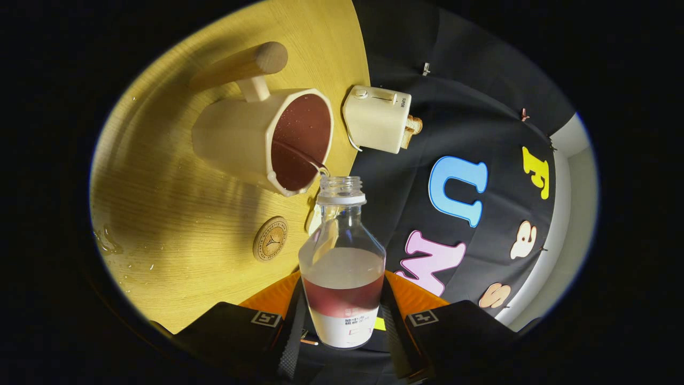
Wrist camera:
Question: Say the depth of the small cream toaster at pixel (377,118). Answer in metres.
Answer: 0.381

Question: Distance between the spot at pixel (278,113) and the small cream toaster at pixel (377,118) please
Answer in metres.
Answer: 0.376

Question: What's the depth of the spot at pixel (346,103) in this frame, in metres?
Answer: 0.383

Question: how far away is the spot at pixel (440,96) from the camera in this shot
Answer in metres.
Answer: 0.755

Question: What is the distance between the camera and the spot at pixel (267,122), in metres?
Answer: 0.068

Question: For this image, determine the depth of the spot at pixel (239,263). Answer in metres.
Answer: 0.198

